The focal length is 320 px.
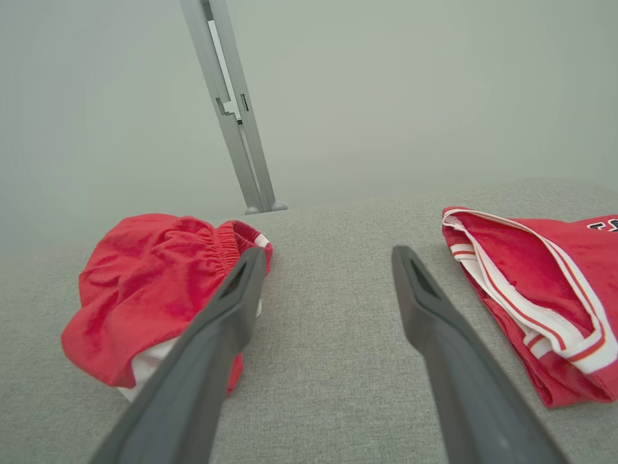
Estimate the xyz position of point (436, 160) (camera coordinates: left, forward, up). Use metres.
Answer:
(-0.295, 0.734, 0.167)

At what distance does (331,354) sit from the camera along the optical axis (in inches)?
9.74

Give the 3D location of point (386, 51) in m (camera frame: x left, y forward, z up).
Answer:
(-0.154, 0.625, 0.359)

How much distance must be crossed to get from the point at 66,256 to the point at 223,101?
42.5 cm

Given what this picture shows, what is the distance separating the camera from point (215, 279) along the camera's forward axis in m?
0.23

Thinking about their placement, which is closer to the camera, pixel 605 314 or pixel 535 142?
pixel 605 314

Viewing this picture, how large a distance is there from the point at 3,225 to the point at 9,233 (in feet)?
0.09

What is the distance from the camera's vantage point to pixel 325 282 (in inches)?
12.43

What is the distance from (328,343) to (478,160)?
0.66 metres

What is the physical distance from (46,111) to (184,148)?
1.046 ft

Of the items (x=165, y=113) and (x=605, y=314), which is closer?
(x=605, y=314)

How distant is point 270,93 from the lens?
0.68 metres

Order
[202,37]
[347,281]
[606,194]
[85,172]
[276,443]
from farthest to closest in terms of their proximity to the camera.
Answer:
[85,172], [202,37], [606,194], [347,281], [276,443]

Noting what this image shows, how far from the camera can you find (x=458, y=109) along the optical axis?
0.67 m

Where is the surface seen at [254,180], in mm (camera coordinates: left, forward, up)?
(136, 789, 126)

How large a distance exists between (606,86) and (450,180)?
0.36 metres

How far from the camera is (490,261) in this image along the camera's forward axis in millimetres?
275

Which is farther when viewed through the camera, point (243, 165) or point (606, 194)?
point (243, 165)

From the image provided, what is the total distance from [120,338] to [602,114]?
951 millimetres

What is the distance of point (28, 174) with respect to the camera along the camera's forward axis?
79.9 centimetres

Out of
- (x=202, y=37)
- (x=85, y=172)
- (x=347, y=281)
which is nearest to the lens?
(x=347, y=281)

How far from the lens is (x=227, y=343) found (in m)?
0.08

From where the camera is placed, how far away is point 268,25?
24.10 inches
